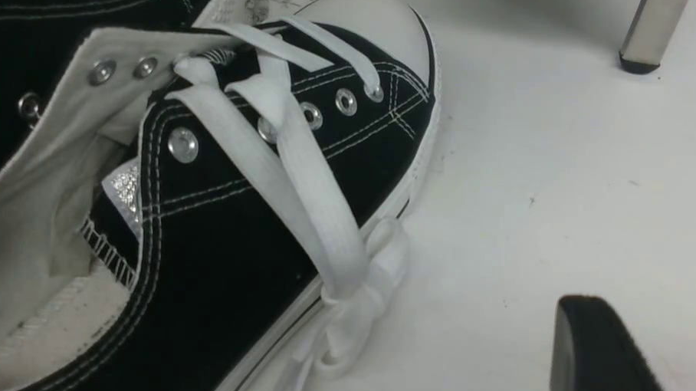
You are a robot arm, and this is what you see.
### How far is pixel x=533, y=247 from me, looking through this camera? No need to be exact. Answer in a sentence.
The camera is separated from pixel x=533, y=247 by 0.29 m.

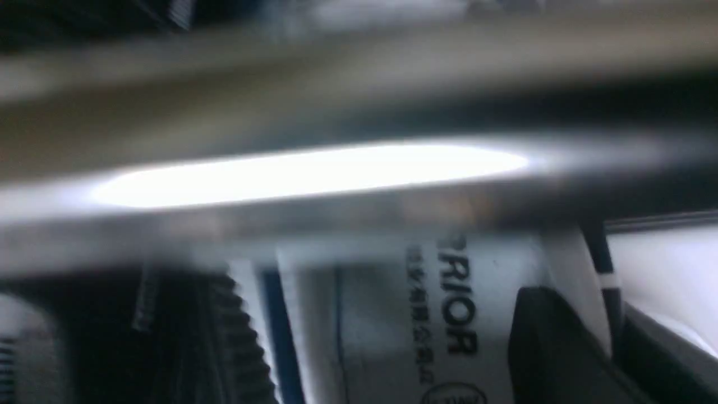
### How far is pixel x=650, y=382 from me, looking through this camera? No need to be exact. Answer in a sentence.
The camera is separated from pixel x=650, y=382 by 0.09 m.

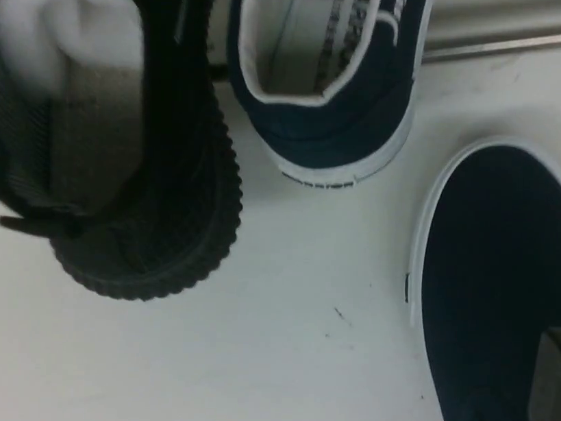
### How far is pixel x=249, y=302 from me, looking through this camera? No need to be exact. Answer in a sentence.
The camera is separated from pixel x=249, y=302 by 0.36 m.

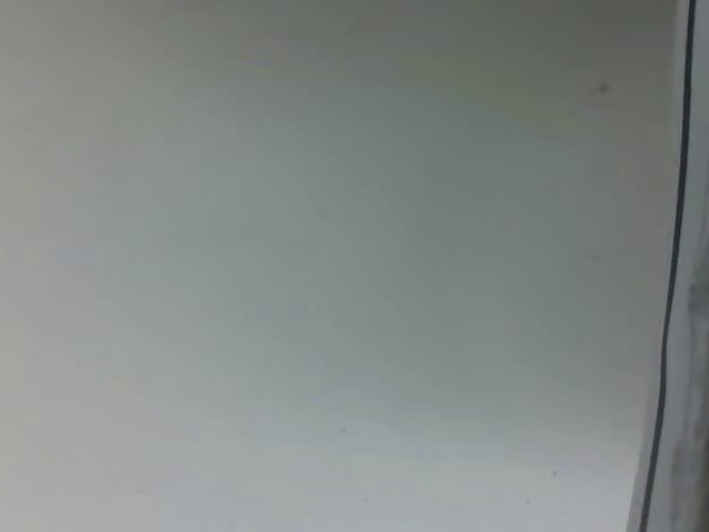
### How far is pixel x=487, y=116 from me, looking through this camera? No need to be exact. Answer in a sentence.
The camera is separated from pixel x=487, y=116 by 0.28 m.

